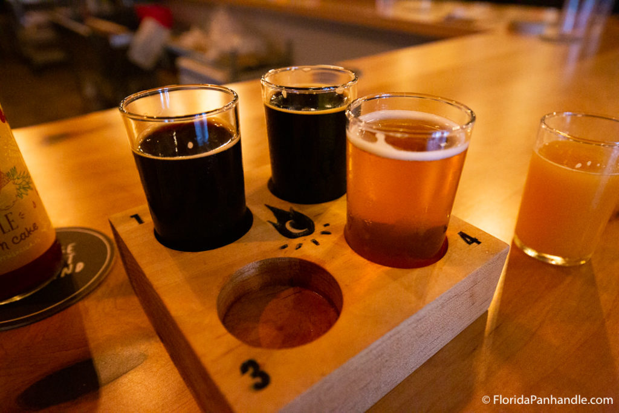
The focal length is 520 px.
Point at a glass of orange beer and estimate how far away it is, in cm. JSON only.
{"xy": [404, 176], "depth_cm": 23.8}
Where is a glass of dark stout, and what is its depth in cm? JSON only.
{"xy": [189, 162], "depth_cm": 25.4}
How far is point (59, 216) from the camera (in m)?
0.366
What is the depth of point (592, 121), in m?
0.317
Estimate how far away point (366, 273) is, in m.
0.256
